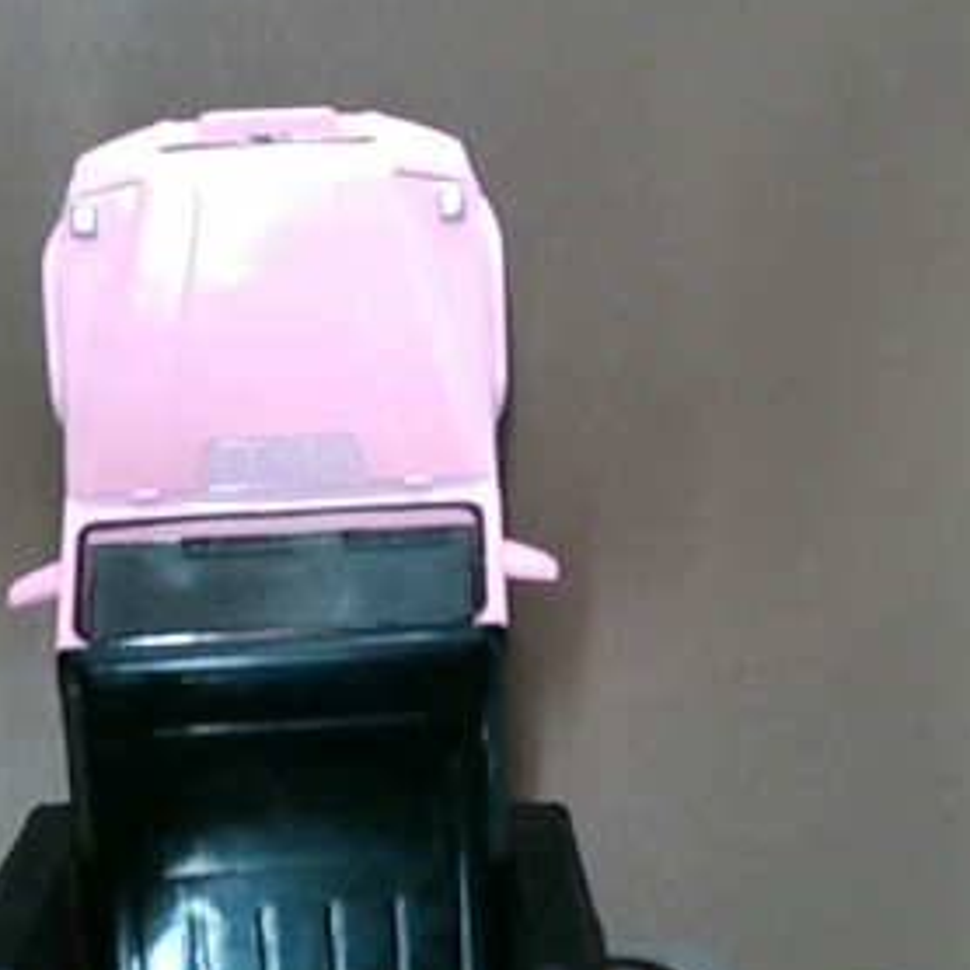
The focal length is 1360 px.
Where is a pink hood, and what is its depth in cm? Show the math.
Pixel: (273, 368)
Endpoints: (45, 317), (502, 328)
Size in the image = sqrt((502 - 45)**2 + (328 - 317)**2) = 457 px
Physical size ~ 5.1 cm
Distance from the camera = focal length * physical size / size in the image = 1360 * 5.1 / 457 = 15.2 cm
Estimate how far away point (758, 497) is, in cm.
17.8
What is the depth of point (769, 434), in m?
0.18
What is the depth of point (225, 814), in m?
0.14
